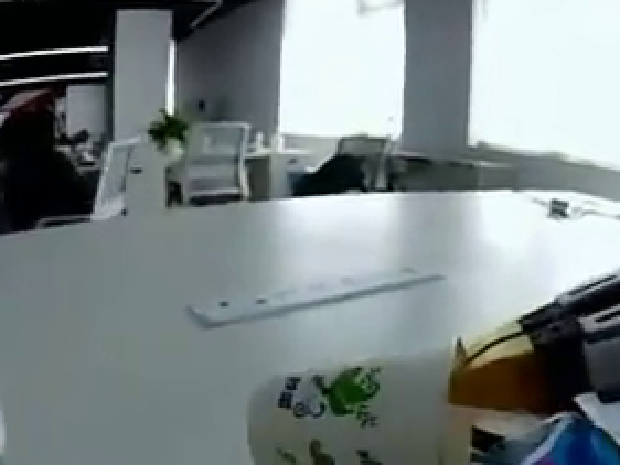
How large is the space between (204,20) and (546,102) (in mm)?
4770

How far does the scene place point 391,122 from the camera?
11.386 feet

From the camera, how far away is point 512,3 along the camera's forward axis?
7.980 feet

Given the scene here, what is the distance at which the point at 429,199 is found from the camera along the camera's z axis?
1173 millimetres

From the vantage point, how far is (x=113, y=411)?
252 mm

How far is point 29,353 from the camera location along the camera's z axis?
314mm

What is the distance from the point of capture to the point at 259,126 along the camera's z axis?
483.8 cm

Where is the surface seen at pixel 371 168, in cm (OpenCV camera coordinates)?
(38.3, -40.2, 288.7)

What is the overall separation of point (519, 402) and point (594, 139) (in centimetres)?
249.4

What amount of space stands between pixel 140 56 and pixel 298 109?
2246mm

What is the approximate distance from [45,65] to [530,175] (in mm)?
5525

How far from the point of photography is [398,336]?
36.9 centimetres

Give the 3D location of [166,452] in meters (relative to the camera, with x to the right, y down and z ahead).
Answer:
(-0.076, 0.114, 0.218)

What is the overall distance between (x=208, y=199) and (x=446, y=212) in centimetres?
244.6

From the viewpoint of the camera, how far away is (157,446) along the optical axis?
22.2cm

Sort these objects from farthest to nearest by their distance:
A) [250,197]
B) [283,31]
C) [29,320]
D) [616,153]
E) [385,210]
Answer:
1. [283,31]
2. [250,197]
3. [616,153]
4. [385,210]
5. [29,320]

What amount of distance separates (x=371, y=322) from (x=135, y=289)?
24.8 centimetres

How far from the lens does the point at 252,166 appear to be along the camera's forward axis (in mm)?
3464

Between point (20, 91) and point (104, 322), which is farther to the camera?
point (20, 91)

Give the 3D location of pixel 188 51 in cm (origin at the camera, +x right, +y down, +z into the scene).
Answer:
(-167.8, -257.7, 608.5)

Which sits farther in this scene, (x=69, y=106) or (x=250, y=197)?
(x=69, y=106)

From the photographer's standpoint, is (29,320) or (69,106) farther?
(69,106)

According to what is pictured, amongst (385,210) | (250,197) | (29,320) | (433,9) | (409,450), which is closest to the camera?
(409,450)
